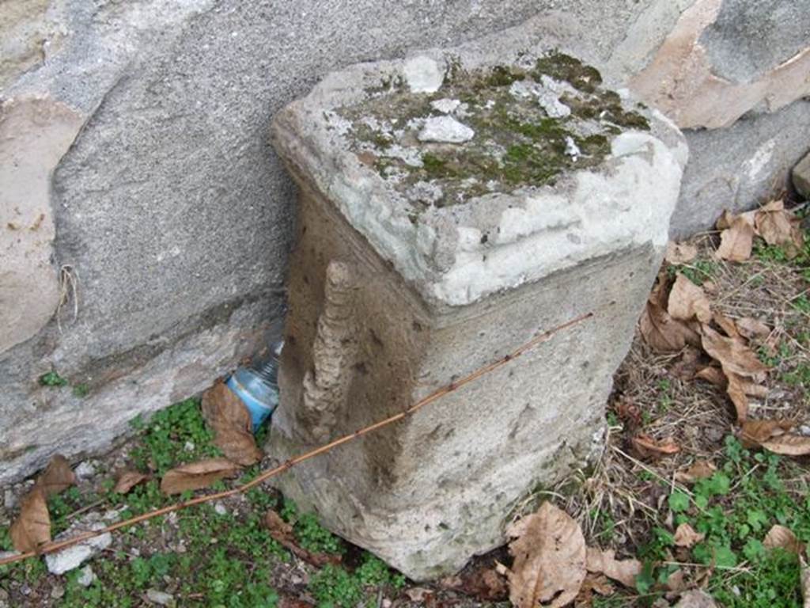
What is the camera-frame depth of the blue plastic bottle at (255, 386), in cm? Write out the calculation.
Opposite edges: (282, 340), (254, 432)
Actual size across the line of sight ≈ 22.6 cm
Apparent size = √((282 − 254)² + (432 − 340)²) = 96 px
Focal length ≈ 1000 px
Distance from the camera = focal length × actual size ÷ apparent size = 1000 × 22.6 ÷ 96 = 235.4 cm
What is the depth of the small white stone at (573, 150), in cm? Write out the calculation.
Opposite edges: (565, 139), (578, 159)
Actual size across the line of sight ≈ 4.4 cm
Apparent size = √((578 − 565)² + (159 − 139)²) = 24 px
Distance from the camera = focal length × actual size ÷ apparent size = 1000 × 4.4 ÷ 24 = 183.3 cm
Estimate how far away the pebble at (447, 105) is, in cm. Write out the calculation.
Opposite edges: (430, 103), (461, 103)
Actual size across the line of sight ≈ 5.8 cm
Apparent size = 461 − 430 = 31 px
Distance from the camera = focal length × actual size ÷ apparent size = 1000 × 5.8 ÷ 31 = 187.1 cm
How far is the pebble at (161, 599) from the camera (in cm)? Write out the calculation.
Opposite edges: (145, 592), (175, 603)
Actual size across the line of sight ≈ 6.5 cm
Apparent size = √((175 − 145)² + (603 − 592)²) = 32 px
Distance from the camera = focal length × actual size ÷ apparent size = 1000 × 6.5 ÷ 32 = 203.1 cm
